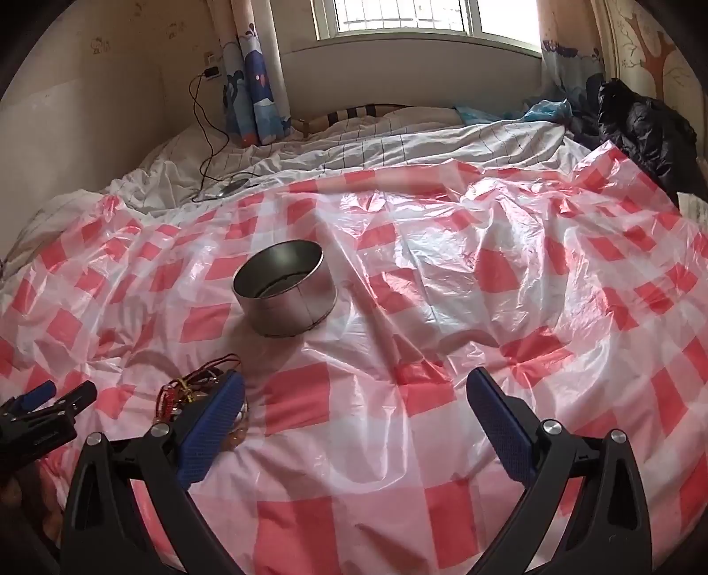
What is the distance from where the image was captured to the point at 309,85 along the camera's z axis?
0.826 m

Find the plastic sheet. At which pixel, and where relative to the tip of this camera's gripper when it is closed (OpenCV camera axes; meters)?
[486,274], offset (0.133, -0.059, 0.125)

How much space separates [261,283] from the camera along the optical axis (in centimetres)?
29.0

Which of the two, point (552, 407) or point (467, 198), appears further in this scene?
point (467, 198)

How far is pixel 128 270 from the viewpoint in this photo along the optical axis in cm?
37.6

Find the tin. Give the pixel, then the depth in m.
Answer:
[285,291], 0.220 m

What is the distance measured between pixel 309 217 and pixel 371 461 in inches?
13.57

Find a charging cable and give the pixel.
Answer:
(207, 146)

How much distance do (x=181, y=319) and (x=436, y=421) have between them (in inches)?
11.51

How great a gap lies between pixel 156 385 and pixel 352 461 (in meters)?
0.221

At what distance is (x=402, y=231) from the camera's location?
34.1 cm

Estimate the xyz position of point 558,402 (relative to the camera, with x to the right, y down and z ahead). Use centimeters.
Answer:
(13.8, 7.2, 13.7)

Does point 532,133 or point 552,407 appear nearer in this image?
point 552,407

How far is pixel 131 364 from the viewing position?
0.244m

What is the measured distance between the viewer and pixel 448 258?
28.0cm

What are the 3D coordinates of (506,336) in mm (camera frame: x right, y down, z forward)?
(132, 35, 211)

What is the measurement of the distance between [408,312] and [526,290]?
0.417ft

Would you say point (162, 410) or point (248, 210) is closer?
point (162, 410)

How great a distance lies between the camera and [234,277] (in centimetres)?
26.0

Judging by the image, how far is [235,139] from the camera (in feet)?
2.611
